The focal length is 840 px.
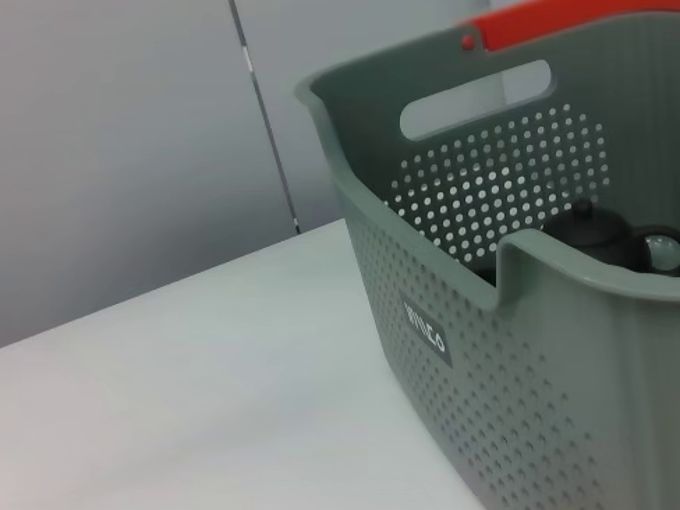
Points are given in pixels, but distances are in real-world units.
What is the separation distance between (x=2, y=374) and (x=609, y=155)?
0.497 m

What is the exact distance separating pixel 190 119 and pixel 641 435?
64.0cm

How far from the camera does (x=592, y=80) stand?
577mm

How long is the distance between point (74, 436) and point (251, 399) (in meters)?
0.123

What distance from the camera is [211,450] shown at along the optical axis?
0.531 metres

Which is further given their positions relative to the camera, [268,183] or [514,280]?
[268,183]

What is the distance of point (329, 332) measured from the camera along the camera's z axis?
2.030ft

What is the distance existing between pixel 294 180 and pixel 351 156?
1.093 ft

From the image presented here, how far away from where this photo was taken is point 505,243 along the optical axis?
0.263 metres

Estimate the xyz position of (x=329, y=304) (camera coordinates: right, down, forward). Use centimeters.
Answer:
(-0.8, 3.8, 65.4)

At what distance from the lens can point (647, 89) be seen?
0.572 m

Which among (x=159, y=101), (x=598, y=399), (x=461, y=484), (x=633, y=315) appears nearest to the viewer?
(x=633, y=315)

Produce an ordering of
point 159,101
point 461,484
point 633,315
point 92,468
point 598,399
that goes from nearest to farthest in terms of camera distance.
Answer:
1. point 633,315
2. point 598,399
3. point 461,484
4. point 92,468
5. point 159,101

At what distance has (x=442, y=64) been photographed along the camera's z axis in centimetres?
54.2

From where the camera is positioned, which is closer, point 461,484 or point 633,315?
point 633,315

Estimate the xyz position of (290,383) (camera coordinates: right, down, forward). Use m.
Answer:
(-0.033, 0.087, 0.573)

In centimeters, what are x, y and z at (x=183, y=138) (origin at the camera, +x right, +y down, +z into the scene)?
(-15.2, -11.3, 82.4)

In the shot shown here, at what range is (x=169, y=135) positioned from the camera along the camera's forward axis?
820 mm

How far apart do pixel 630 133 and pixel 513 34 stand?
0.115 metres

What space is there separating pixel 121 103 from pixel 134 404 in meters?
0.322

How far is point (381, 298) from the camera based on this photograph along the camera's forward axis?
0.479 m

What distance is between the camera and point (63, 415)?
61.0cm

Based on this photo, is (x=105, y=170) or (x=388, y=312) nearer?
(x=388, y=312)
